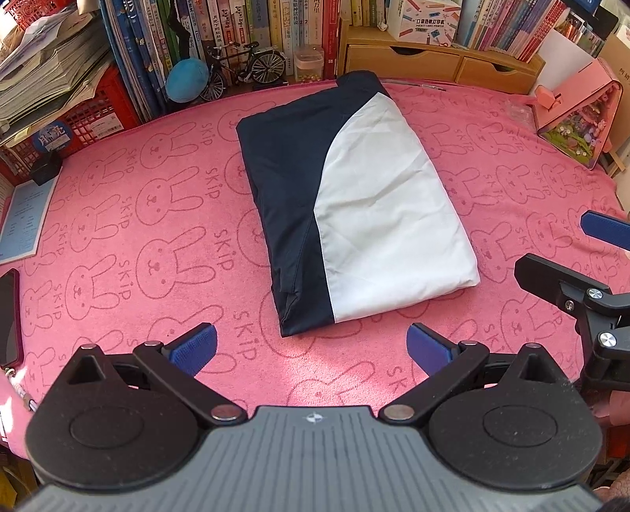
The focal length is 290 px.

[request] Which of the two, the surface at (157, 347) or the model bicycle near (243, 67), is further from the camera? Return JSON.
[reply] {"result": "model bicycle near (243, 67)"}
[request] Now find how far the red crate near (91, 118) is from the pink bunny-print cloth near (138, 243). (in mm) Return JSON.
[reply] {"result_mm": 270}
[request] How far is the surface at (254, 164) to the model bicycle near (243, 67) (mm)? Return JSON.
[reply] {"result_mm": 248}
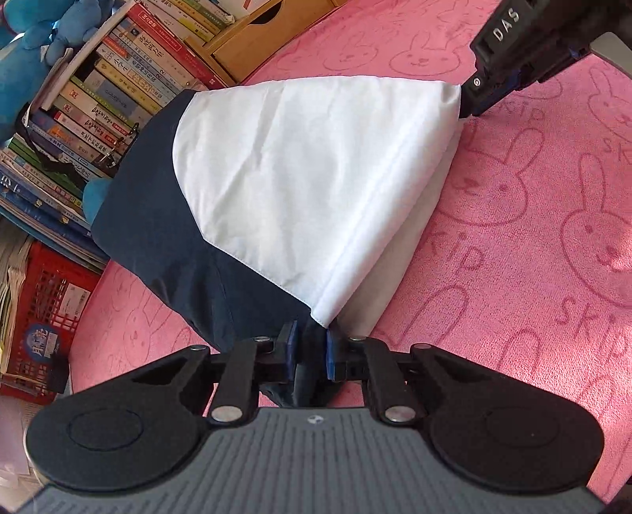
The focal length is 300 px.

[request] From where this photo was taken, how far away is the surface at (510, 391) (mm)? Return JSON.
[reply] {"result_mm": 58}
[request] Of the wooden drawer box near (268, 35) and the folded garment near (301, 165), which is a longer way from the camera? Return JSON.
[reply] {"result": "wooden drawer box"}
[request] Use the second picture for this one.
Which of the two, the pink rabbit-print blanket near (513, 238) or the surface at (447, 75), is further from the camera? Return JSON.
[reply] {"result": "surface at (447, 75)"}
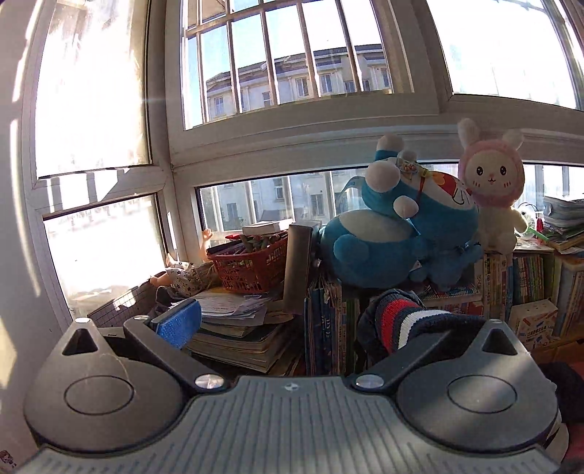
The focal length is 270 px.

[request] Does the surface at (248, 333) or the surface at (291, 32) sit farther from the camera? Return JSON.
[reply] {"result": "surface at (291, 32)"}
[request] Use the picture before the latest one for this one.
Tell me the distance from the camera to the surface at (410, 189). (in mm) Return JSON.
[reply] {"result_mm": 144}
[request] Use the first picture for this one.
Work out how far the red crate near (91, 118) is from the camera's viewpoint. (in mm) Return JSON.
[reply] {"result_mm": 356}
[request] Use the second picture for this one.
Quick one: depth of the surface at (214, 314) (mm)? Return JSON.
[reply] {"result_mm": 160}
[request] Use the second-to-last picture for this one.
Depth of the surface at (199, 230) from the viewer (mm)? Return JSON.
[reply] {"result_mm": 174}
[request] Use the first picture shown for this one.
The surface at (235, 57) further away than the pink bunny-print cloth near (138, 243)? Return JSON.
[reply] {"result": true}
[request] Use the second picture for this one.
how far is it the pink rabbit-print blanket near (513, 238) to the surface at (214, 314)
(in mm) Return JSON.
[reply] {"result_mm": 174}
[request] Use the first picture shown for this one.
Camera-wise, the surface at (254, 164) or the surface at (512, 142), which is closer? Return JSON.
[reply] {"result": "surface at (254, 164)"}
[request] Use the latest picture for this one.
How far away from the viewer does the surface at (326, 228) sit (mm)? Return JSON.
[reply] {"result_mm": 472}
